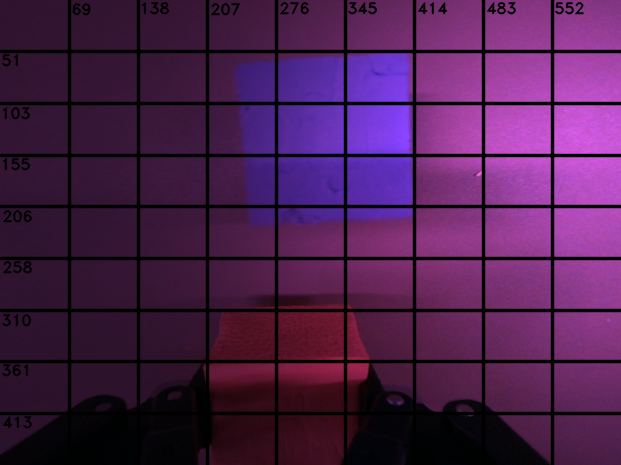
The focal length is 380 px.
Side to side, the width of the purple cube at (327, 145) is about 5.9 cm.
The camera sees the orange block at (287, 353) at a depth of 12.8 cm.
